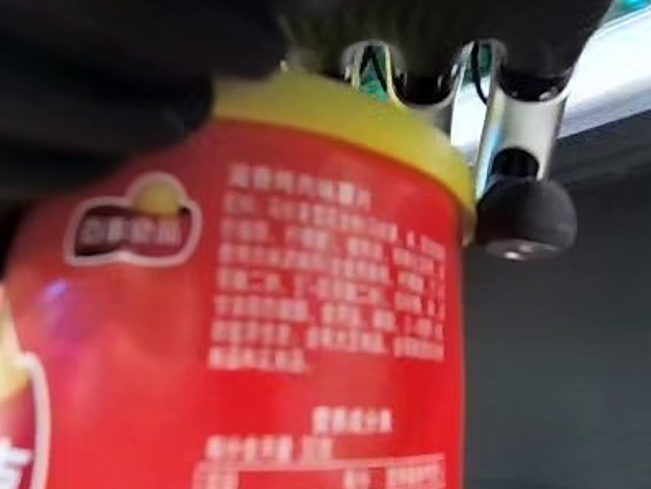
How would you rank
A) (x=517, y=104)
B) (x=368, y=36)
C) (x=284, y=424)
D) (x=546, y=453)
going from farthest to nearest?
(x=546, y=453), (x=517, y=104), (x=368, y=36), (x=284, y=424)

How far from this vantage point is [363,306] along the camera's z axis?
0.222ft

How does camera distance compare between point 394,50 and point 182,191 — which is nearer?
point 182,191

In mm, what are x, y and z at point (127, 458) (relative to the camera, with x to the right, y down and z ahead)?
(-22, 24, 57)

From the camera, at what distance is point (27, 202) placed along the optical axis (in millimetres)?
72

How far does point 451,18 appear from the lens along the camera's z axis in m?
0.073

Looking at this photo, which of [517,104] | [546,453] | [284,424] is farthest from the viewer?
[546,453]

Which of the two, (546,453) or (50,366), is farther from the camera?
(546,453)

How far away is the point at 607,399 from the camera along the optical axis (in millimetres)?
409

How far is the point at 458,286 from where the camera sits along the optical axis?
0.276 ft

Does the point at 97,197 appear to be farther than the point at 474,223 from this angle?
No

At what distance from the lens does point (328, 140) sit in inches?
2.77

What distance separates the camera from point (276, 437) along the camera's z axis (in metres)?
0.059

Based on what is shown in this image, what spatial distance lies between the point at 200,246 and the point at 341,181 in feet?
0.066

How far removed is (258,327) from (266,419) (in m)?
0.011

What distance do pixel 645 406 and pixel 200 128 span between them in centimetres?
44.7

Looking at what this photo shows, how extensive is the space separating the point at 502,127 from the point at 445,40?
38mm

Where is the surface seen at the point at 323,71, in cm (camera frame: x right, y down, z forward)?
(0.0, -2.9, 9.2)

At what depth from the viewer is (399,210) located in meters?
0.074

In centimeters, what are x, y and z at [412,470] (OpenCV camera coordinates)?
(1.2, 3.0, 6.6)

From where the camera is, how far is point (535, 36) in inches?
3.09

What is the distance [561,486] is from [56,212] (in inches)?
19.51
